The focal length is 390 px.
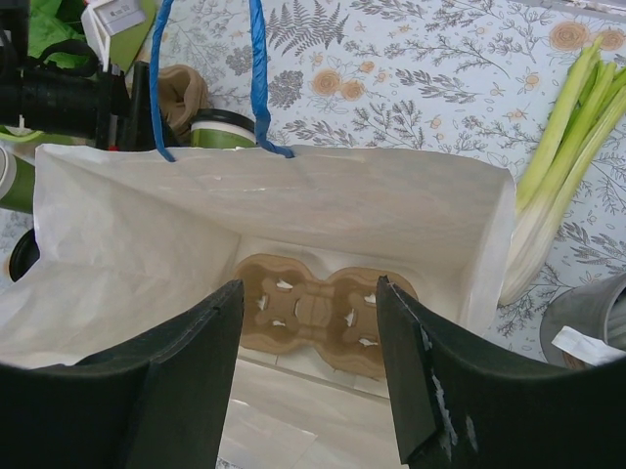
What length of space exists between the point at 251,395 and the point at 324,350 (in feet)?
0.389

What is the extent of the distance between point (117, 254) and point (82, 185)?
0.196 feet

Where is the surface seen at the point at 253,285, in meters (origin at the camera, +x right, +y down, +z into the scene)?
(-0.072, 0.057, 0.464)

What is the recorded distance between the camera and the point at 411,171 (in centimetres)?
19.9

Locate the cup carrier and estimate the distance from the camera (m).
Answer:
[318, 313], 0.411 m

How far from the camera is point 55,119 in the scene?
1.105ft

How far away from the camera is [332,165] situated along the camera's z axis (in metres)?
0.204

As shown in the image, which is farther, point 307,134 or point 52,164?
point 307,134

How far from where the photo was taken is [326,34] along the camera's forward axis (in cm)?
54.3

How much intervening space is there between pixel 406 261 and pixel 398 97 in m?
0.218

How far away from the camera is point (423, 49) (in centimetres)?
49.3

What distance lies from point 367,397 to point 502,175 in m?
0.306

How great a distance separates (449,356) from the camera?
2.98 inches

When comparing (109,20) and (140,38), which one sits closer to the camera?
(109,20)

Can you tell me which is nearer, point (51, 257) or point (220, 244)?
point (51, 257)

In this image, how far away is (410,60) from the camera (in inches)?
19.46

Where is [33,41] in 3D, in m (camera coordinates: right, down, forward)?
(-0.367, -0.259, 0.500)

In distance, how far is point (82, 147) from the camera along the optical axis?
0.789 ft
